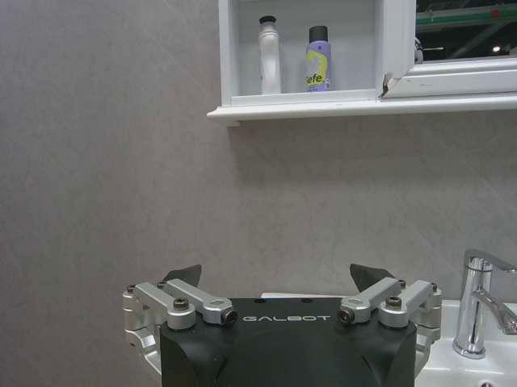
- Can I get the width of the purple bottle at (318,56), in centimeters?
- 4.1 cm
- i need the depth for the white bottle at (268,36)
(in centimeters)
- 54.9 cm
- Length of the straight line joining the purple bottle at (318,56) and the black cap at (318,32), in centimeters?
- 4.2 cm
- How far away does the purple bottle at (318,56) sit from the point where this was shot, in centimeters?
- 53.3 cm
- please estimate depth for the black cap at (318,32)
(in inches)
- 21.0 in
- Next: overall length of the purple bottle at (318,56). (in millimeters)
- 110 mm
